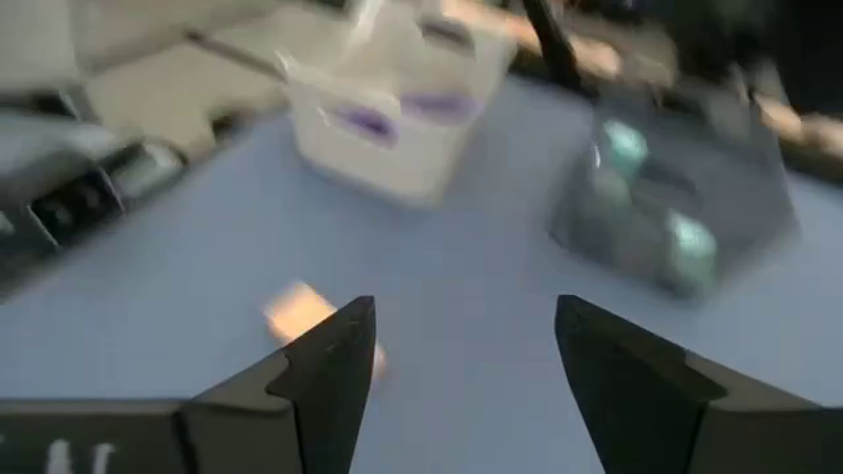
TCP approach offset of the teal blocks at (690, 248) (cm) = 16.6
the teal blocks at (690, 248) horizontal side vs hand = right
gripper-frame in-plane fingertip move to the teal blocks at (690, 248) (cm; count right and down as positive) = [16.7, 4.8]
